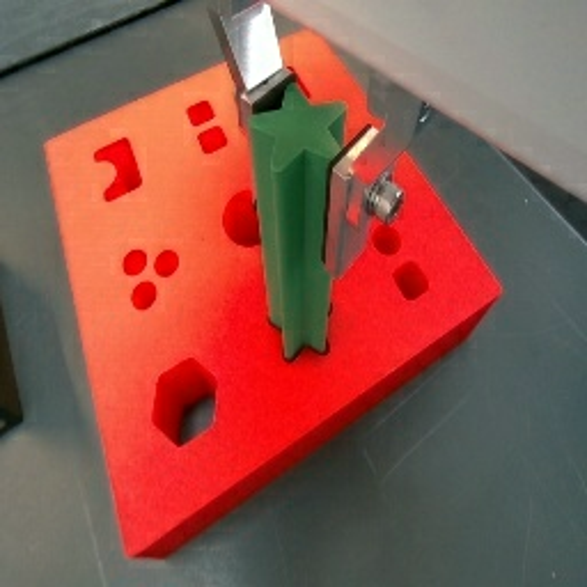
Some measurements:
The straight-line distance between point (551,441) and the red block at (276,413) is 18.3 centimetres.
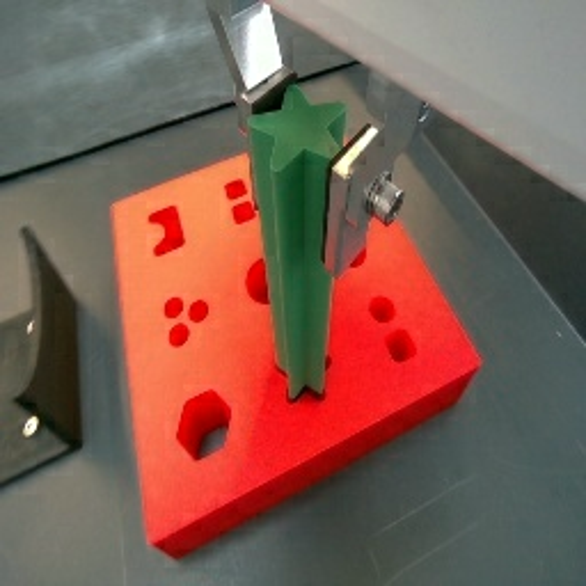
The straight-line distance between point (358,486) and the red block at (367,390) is 5.9 centimetres.
